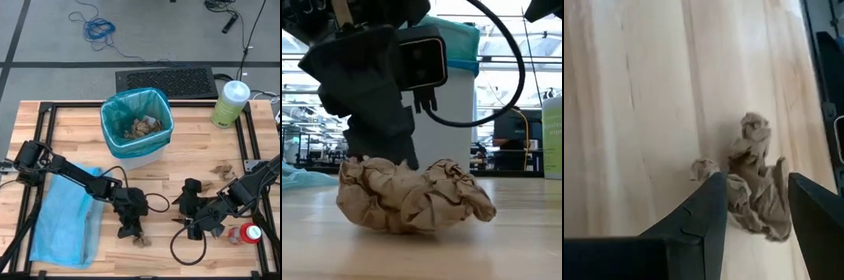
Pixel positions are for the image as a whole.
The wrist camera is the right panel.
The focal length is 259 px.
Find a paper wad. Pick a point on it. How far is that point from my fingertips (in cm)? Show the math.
Where the fingertips would meet: pixel (760, 184), depth ≈ 11.0 cm
Paper wad: pixel (753, 202), depth ≈ 13.1 cm
Ahead = object depth − fingertip depth = 13.1 − 11.0 = 2.1 cm
Right of the fingertips ≈ -0.2 cm
Down from the fingertips ≈ 1.3 cm
Total distance = √(ahead² + right² + down²) = √(2.1² + (-0.2)² + 1.3²) = 2.5 cm
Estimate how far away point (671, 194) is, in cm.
12.4
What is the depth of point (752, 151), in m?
0.144
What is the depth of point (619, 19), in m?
0.123
